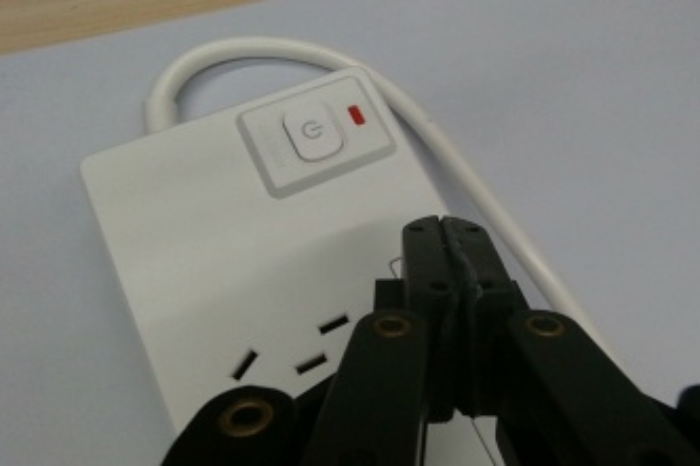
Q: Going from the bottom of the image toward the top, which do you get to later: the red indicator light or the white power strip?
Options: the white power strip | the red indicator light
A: the red indicator light
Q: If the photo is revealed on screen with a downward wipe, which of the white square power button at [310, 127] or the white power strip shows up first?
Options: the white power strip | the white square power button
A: the white square power button
